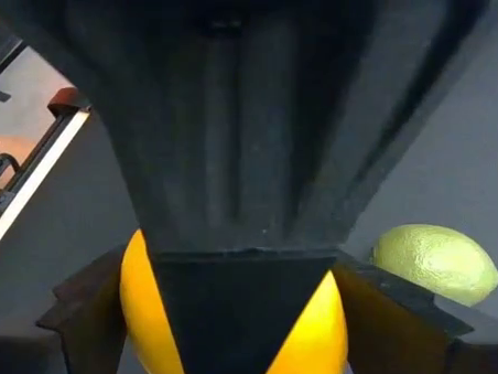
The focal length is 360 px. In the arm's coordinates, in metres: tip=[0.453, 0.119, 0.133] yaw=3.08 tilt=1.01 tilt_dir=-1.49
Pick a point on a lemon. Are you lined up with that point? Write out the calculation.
Lemon: pixel (429, 254)
Going straight down, the gripper lands at: (266, 358)
Error right in the image ≈ 0.091 m
Error up in the image ≈ 0.036 m
Image right, in the arm's axes = (cos(yaw), sin(yaw)) = (cos(3.08), sin(3.08)) = (-0.998, 0.062)
Image up, in the arm's axes = (-sin(yaw), cos(yaw)) = (-0.062, -0.998)
Move = error right × image right + error up × image up = 0.091 × (-0.998, 0.062) + 0.036 × (-0.062, -0.998) = (-0.093, -0.030) m
Goal = tip + move = (0.453, 0.119) + (-0.093, -0.030) = (0.360, 0.089) m
Distance to move = √((-0.093)² + (-0.030)²) = 0.098 m
Lined up (within 0.02 m)? 0.098 ≥ 0.02, so no
